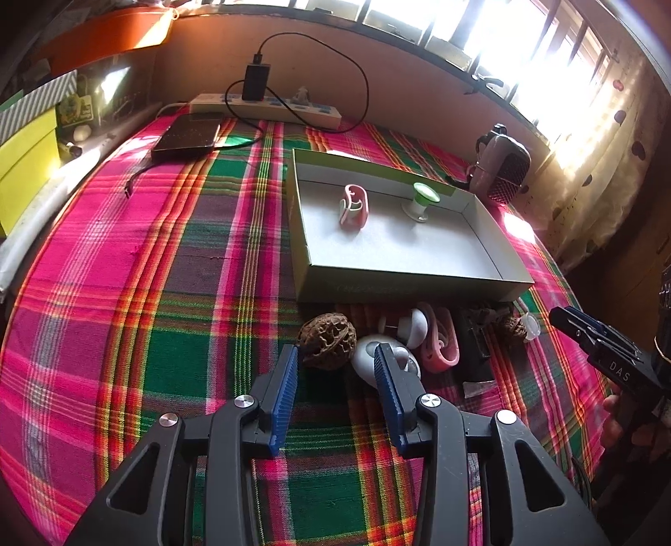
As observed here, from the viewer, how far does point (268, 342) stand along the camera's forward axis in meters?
0.140

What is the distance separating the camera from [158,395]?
10.2 centimetres

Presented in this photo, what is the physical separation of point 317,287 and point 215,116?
0.332 metres

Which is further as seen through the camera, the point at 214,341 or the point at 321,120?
the point at 321,120

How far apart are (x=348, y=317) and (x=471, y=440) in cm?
11.2

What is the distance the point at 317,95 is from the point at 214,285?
47.7cm

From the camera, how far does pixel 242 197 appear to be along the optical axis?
209 millimetres

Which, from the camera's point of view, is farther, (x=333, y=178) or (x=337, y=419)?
(x=333, y=178)

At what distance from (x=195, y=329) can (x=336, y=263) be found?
109 mm

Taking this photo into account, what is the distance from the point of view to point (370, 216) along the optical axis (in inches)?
9.48

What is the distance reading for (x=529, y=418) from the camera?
155 millimetres

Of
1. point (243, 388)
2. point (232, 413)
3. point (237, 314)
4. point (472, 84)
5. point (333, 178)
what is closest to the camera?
point (232, 413)

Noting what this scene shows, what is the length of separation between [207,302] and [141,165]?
198mm

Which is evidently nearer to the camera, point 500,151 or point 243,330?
point 243,330

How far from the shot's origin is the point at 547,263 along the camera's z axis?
36.4 centimetres

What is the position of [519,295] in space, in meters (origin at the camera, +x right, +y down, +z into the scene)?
(0.201, 0.011, 0.231)

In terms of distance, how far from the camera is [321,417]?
0.406ft

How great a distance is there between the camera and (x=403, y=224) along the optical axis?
252mm

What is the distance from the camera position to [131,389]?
0.318ft

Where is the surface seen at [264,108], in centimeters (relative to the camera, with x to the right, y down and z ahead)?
(-11.2, -28.0, 33.0)

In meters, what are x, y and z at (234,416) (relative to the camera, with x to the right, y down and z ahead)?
(-0.031, 0.041, 0.069)

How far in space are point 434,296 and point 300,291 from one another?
10.0cm

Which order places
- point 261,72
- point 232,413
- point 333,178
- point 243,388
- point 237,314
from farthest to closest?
point 261,72 → point 333,178 → point 237,314 → point 243,388 → point 232,413
